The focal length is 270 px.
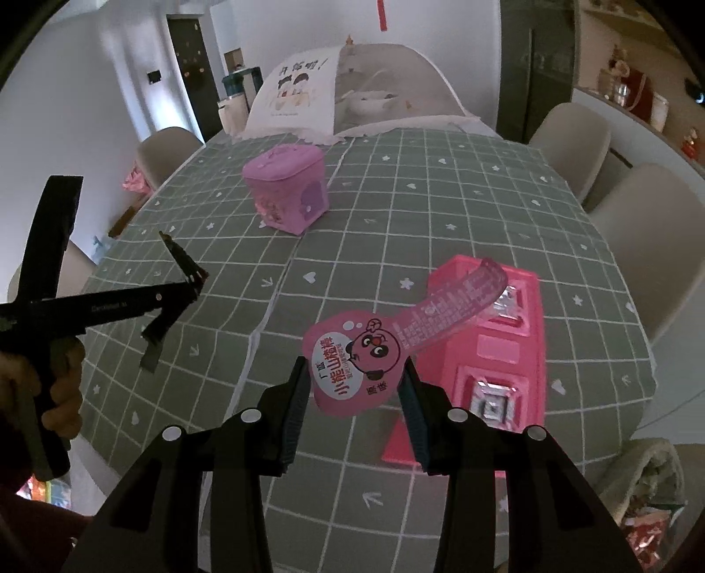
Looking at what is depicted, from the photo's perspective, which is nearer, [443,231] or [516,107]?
[443,231]

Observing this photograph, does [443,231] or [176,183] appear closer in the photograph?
[443,231]

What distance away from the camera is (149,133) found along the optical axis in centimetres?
166.3

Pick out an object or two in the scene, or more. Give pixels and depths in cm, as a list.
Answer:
- pink snack wrapper [359, 359]: 11.0 cm

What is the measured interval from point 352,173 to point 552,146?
933 millimetres

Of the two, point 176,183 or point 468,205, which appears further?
point 176,183

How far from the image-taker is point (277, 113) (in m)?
0.574

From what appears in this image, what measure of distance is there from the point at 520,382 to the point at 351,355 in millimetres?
123

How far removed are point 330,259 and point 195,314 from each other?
16.2 centimetres

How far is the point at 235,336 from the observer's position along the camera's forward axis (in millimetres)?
241

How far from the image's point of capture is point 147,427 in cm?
18.7

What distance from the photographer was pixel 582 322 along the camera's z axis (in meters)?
0.204

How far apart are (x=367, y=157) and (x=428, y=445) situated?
47.3 cm

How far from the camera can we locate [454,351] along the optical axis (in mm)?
172

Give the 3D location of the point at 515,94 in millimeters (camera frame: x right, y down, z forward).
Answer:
(1026, -1273, 1130)

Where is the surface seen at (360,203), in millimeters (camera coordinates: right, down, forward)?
(10, -123, 348)

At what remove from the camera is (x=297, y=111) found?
542mm

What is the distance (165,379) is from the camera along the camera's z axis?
0.715ft
